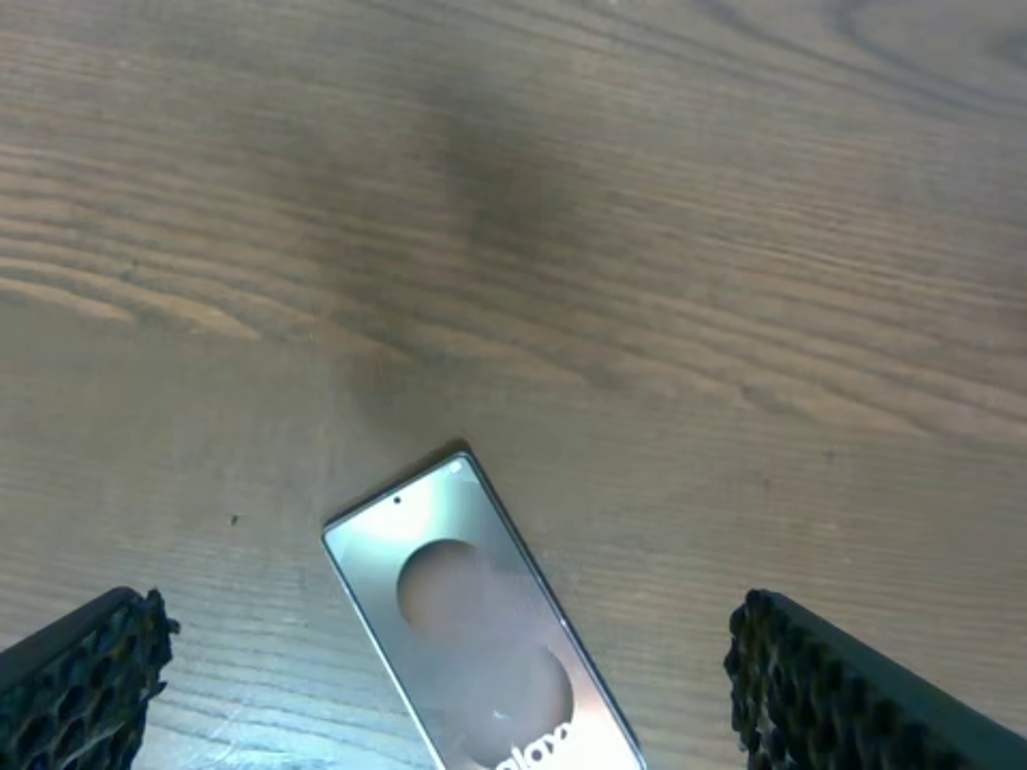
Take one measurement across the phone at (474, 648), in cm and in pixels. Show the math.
Actual size ≈ 7.9 cm
Opposite edges: (400, 691), (554, 603)
Size in pixels = √((554 − 400)² + (691 − 603)²) = 177 px
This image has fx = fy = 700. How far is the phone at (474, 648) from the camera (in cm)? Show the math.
Depth = focal length × actual size / size in pixels = 700 × 7.9 / 177 = 31.2 cm
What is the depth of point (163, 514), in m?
0.312
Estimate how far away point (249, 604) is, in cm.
30.8
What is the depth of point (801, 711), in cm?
8.3
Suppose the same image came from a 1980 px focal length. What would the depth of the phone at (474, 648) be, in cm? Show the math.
Depth = focal length × actual size / size in pixels = 1980 × 7.9 / 177 = 88.4 cm
